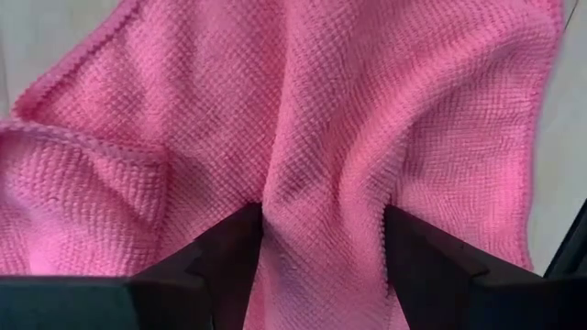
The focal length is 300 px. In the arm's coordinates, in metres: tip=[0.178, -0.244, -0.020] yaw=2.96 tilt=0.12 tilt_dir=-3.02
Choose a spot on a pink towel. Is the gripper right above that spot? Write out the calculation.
Pink towel: at (325, 108)
Where the gripper would land: (322, 219)
Error right in the picture ≈ -0.002 m
Error up in the picture ≈ 0.041 m
Picture right, in the arm's axes = (cos(yaw), sin(yaw)) = (cos(2.96), sin(2.96)) = (-0.984, 0.181)
Picture up, in the arm's axes = (-sin(yaw), cos(yaw)) = (-0.181, -0.984)
Move = error right × picture right + error up × picture up = -0.002 × (-0.984, 0.181) + 0.041 × (-0.181, -0.984) = (-0.005, -0.041) m
Target = tip + move = (0.178, -0.244) + (-0.005, -0.041) = (0.173, -0.285) m
Length of the move = √((-0.005)² + (-0.041)²) = 0.041 m
Lined up (within 0.02 m)? 0.041 ≥ 0.02, so no
